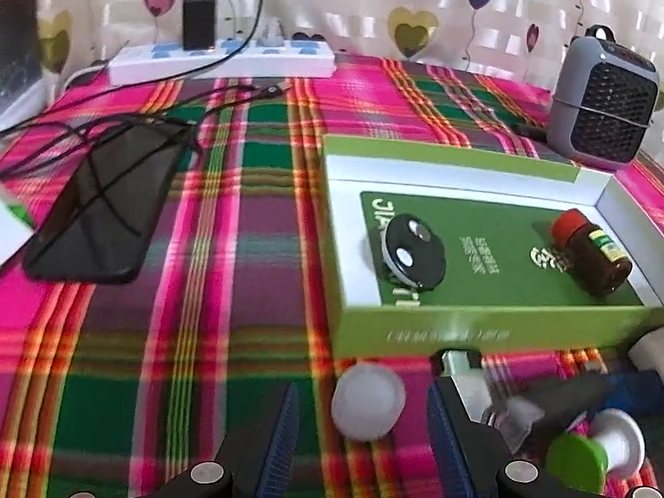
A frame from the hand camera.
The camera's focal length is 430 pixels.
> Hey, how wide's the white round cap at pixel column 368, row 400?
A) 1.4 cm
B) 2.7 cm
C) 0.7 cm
B) 2.7 cm
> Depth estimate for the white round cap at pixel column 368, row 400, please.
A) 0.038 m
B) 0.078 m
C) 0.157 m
C) 0.157 m
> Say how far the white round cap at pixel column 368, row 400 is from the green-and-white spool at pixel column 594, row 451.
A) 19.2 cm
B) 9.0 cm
B) 9.0 cm
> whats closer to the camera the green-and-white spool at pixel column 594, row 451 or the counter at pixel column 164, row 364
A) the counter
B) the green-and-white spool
B) the green-and-white spool
